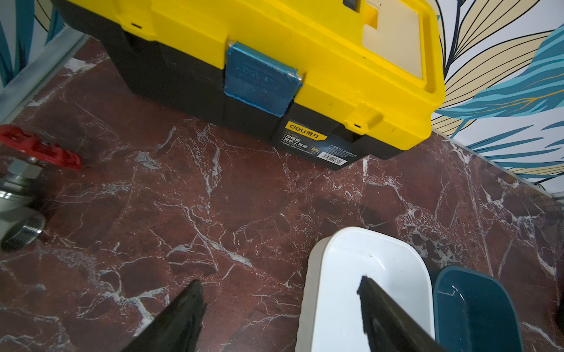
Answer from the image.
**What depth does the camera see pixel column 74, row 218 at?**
0.216 metres

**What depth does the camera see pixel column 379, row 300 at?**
0.077 metres

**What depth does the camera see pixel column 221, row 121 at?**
0.280 metres

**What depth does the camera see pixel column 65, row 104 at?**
0.242 metres

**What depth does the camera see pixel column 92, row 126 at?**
0.245 metres

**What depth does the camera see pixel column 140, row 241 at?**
0.228 metres

